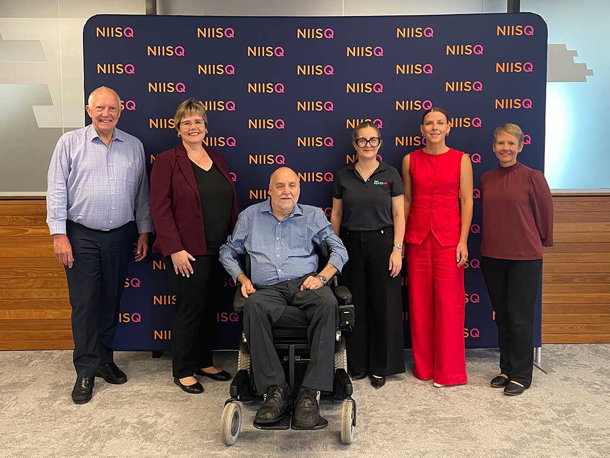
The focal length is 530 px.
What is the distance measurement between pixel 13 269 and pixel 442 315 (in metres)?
3.19

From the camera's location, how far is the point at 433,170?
330 cm

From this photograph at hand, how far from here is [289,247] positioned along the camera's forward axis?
3.06 m

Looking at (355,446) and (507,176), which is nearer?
(355,446)

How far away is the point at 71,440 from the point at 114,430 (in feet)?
0.67

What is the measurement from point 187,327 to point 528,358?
6.88ft

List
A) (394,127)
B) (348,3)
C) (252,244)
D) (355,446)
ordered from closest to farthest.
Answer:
(355,446)
(252,244)
(394,127)
(348,3)

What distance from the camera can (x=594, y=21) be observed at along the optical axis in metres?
4.23

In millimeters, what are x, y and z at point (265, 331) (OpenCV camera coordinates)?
(-200, 515, 2682)

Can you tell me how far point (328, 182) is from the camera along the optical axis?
3.66 m

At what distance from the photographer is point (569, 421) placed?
111 inches

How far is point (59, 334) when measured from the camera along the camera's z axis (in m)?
4.14

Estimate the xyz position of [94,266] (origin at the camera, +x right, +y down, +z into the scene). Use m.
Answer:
(-1.25, 0.22, 3.16)

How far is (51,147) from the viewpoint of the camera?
4.28 m

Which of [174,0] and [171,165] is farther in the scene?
[174,0]

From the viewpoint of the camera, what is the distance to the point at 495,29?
357cm

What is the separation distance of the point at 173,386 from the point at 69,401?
0.60 metres

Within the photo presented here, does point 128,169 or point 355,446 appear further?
point 128,169

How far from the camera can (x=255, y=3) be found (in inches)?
167

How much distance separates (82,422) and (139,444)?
451 mm

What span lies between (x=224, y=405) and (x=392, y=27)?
2.60 m

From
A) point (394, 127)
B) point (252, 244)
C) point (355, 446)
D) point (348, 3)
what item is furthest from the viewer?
point (348, 3)

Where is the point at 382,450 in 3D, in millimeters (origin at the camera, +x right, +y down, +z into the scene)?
(371, 1056, 2541)
